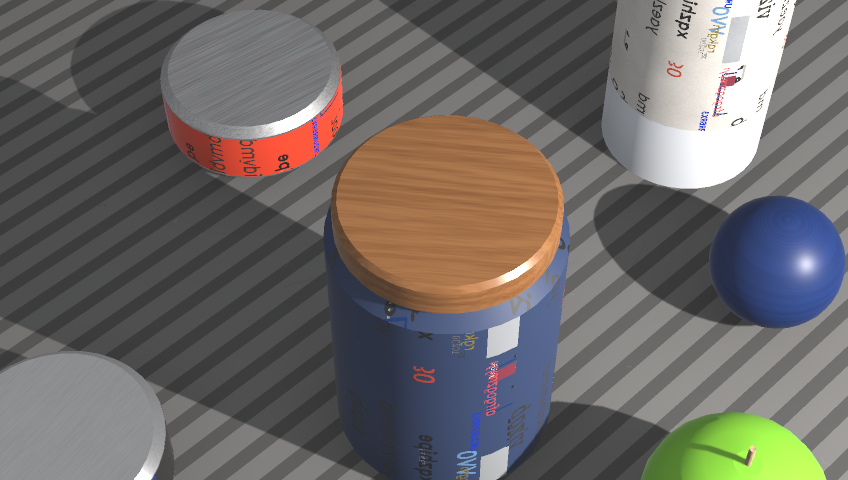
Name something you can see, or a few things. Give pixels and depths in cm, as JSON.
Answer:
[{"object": "can", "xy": [252, 93], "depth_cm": 69.1}, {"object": "jar", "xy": [445, 297], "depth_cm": 49.8}]

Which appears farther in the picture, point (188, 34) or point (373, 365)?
point (188, 34)

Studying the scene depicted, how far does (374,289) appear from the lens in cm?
50.9

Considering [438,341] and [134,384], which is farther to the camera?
[134,384]

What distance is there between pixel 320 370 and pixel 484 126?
0.15m

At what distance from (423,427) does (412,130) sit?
0.11 meters

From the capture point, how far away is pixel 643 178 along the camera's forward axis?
0.70m

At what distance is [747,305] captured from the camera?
0.62 meters

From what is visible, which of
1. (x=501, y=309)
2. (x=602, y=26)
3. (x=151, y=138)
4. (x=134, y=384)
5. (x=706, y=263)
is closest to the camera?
(x=501, y=309)

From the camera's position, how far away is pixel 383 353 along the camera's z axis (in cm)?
52.9

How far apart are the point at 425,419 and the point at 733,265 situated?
0.15 m

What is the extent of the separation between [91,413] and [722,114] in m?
0.30

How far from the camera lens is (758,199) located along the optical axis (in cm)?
63.3

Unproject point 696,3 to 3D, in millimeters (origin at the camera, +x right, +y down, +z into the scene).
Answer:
(112, -97, 612)

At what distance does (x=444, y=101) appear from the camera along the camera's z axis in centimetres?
73.6

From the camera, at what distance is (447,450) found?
57.0cm

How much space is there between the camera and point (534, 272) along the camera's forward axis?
0.51 metres

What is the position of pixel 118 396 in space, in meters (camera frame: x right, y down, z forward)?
(-0.120, 0.062, 0.589)
